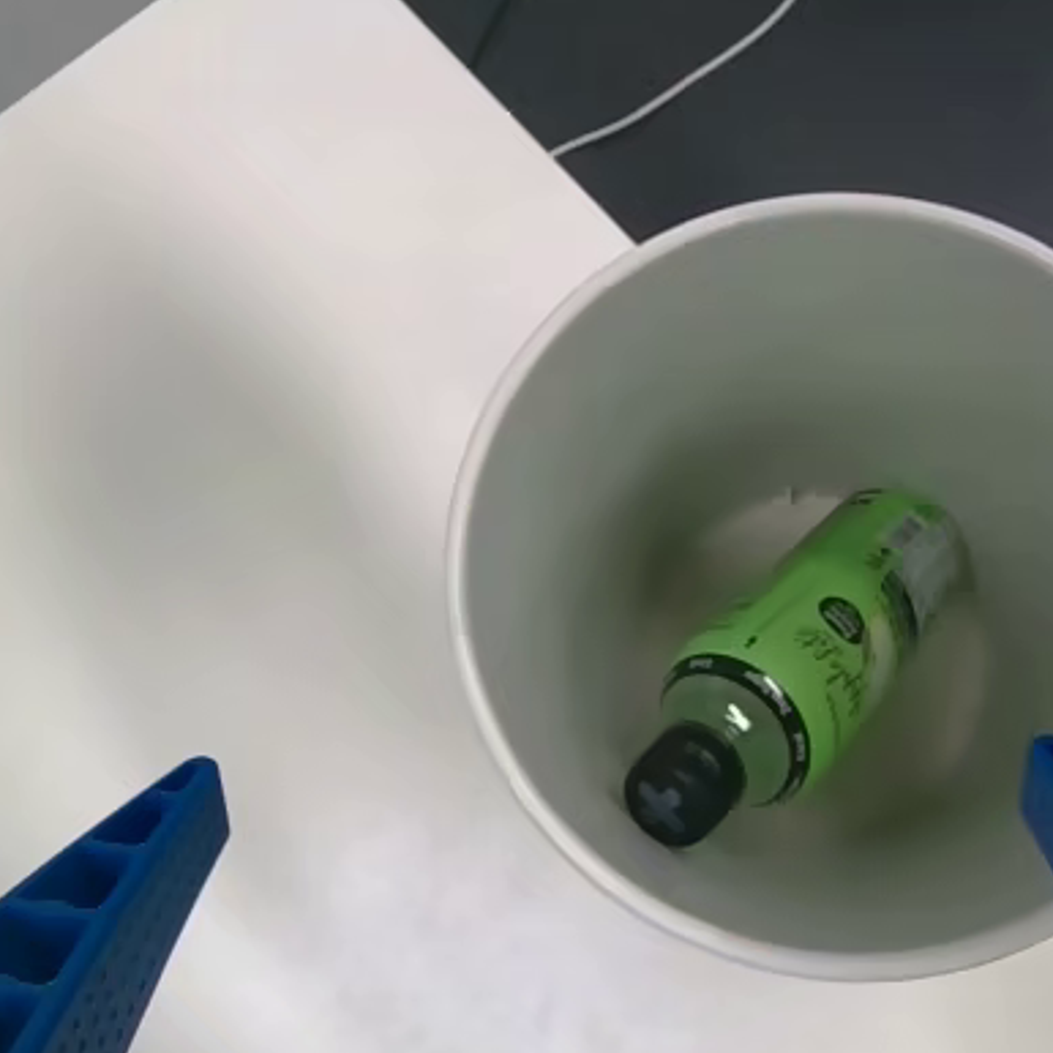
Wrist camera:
(1) Suppose I mirror this picture across its vertical axis. Would the bottle at 765,699 then appear on the right or left?
Solution: left
(2) Would it be a mistake to say the bottle at 765,699 is bigger than the black cap at 683,784?
Solution: no
(3) If the bottle at 765,699 were tagged 'large' and the black cap at 683,784 tagged 'small', would the tags be wrong?
Solution: no
